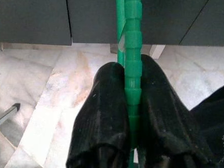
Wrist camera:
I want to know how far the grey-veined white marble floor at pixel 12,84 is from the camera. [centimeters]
87.3 centimeters
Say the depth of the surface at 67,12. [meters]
0.565 meters
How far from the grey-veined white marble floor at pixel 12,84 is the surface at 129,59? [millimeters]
919 millimeters
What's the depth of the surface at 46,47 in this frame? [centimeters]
96.2 centimeters
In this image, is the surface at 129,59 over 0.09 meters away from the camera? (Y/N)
N
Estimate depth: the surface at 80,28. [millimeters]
635 millimeters
